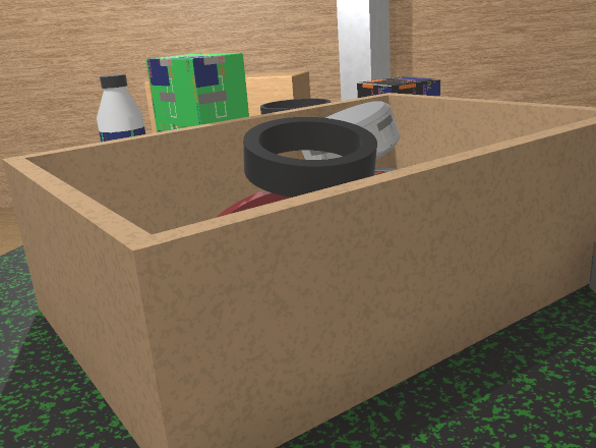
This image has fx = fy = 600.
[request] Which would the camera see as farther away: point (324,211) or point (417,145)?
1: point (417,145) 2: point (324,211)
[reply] 1: point (417,145)
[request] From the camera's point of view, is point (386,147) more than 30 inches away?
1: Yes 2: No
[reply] 2: No
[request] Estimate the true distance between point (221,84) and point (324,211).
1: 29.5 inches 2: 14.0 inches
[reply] 2: 14.0 inches
